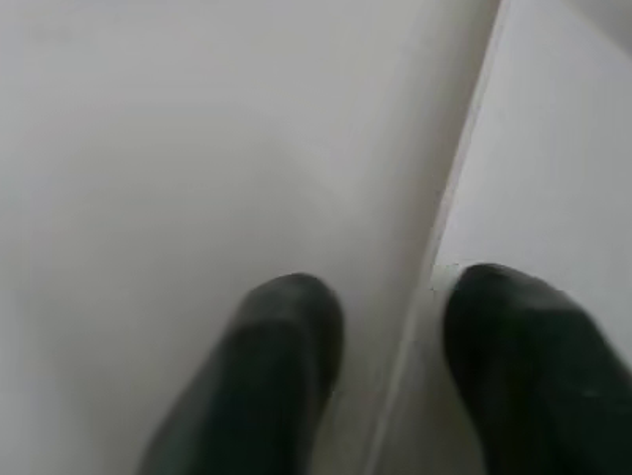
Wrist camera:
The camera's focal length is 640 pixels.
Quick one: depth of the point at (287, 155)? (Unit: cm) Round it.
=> 15cm
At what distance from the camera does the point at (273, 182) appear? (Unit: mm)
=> 145mm
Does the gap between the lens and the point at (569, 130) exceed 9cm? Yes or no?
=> yes
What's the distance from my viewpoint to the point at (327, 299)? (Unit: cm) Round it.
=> 9cm
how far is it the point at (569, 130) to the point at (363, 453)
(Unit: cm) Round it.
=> 8cm
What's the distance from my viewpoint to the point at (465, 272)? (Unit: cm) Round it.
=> 9cm
